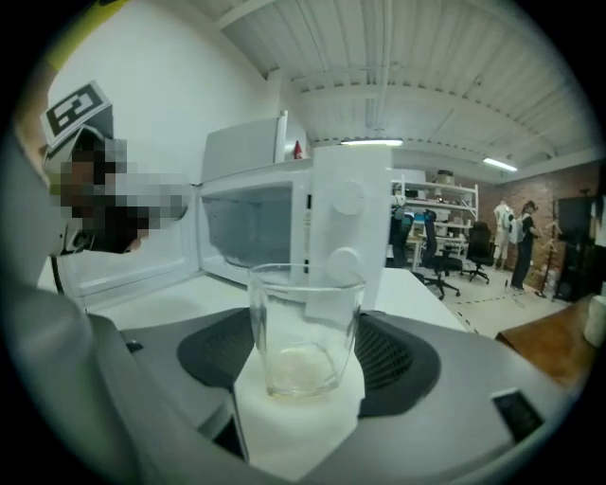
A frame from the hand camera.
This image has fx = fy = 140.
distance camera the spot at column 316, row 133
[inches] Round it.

109 in from the camera.

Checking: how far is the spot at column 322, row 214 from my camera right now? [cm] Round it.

Roughly 17 cm from the viewpoint.

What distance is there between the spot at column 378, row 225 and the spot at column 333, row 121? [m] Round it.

Just about 3.25 m.

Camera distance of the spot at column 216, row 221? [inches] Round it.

Its depth is about 15 in.

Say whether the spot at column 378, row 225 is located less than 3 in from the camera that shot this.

No.

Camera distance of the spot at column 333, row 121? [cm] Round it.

Around 232 cm.

